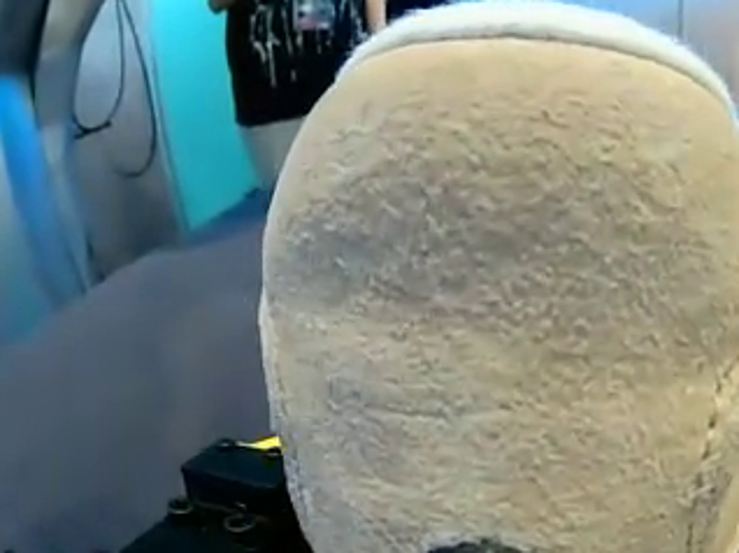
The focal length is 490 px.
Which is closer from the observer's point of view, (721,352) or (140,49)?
(721,352)

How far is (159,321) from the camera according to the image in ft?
0.88

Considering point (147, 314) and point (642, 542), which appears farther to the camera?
point (147, 314)

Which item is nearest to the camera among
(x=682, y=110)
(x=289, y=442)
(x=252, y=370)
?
(x=682, y=110)

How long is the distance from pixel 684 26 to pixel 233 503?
195.5 cm

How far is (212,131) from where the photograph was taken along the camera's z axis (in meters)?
2.29

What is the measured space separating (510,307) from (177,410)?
185mm

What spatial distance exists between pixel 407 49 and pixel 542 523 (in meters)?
0.06

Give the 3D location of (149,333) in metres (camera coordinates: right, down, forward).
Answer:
(-0.127, 0.032, 0.257)

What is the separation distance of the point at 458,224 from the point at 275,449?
0.07 m

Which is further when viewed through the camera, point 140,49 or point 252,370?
point 140,49

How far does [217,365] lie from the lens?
22.0cm

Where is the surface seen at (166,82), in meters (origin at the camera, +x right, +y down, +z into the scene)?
(-1.019, -0.841, 2.041)

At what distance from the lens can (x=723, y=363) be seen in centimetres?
4.5

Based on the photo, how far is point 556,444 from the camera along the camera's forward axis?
0.05 metres

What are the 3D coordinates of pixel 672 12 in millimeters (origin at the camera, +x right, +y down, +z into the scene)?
(1044, -989, 1349)

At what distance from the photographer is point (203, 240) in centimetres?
37.4

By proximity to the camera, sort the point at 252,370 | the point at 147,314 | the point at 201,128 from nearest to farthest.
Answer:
the point at 252,370 < the point at 147,314 < the point at 201,128

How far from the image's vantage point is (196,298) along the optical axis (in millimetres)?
286

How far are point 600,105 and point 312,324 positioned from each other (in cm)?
4.3

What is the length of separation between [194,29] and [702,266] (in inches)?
98.11

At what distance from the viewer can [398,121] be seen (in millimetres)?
53

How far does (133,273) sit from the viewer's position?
0.34 meters
